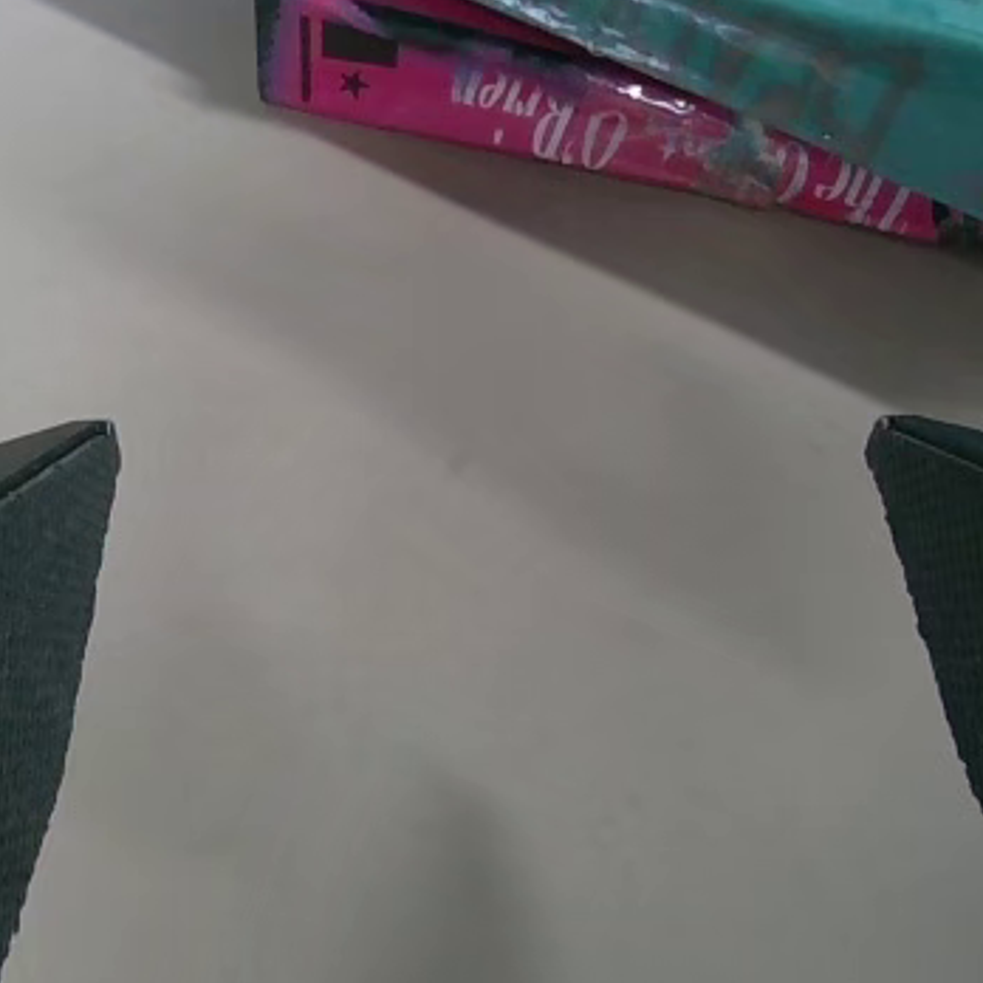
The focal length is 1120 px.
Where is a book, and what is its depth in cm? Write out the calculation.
Location: (357, 43)
Edges: (257, 11), (967, 247)
Size in the image = √((967 − 257)² + (247 − 11)²) = 748 px
Actual size ≈ 13.6 cm
Depth = focal length × actual size / size in the image = 1120 × 13.6 / 748 = 20.4 cm
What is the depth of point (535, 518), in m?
0.161
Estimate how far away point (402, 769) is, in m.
0.136
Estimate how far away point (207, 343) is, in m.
0.177
